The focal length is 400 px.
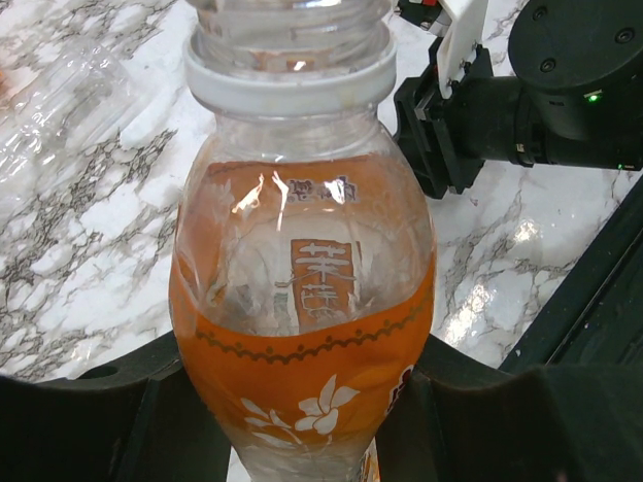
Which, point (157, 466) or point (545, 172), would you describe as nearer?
point (157, 466)

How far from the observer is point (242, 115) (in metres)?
0.07

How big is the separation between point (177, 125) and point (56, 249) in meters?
0.16

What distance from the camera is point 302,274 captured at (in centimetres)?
6.5

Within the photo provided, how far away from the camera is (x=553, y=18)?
177 mm

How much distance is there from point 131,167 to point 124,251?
0.08 meters

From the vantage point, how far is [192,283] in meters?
0.07

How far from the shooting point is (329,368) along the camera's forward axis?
0.07 metres

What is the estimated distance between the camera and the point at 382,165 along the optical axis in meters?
0.07

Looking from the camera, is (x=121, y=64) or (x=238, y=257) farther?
(x=121, y=64)

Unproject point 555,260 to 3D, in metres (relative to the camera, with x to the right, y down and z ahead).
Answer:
(0.220, 0.018, 0.376)

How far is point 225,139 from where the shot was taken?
7.1 cm

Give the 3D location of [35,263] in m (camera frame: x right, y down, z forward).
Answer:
(-0.263, 0.020, 0.367)

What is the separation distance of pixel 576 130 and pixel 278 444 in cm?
20.7

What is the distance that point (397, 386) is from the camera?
0.08 m

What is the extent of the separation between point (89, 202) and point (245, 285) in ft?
1.25

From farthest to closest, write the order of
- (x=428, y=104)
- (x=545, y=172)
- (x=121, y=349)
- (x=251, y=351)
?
(x=545, y=172)
(x=121, y=349)
(x=428, y=104)
(x=251, y=351)

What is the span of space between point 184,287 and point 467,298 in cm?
33.7

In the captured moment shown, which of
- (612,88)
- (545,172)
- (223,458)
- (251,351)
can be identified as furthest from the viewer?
(545,172)

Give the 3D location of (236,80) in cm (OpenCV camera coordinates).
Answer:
(-1.3, -2.5, 6.4)

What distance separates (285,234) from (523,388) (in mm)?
40

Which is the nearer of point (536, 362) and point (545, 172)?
point (536, 362)

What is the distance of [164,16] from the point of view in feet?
1.42
